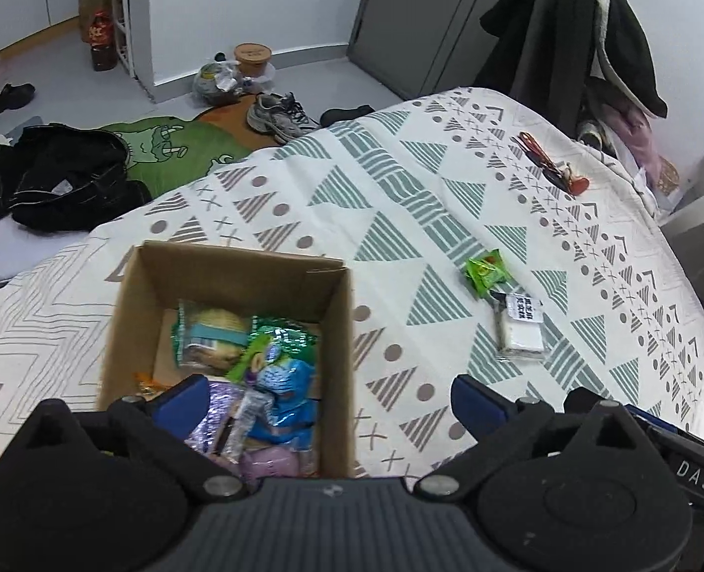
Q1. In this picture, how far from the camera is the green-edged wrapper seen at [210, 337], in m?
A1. 0.262 metres

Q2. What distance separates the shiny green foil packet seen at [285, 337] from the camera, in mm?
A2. 268 millimetres

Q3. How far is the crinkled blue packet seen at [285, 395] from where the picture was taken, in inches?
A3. 10.1 inches

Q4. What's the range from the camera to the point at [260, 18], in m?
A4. 1.091 metres

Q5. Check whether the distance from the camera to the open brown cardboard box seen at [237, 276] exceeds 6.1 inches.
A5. yes

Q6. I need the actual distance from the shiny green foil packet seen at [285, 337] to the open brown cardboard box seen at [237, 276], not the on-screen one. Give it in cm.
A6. 5.8 centimetres

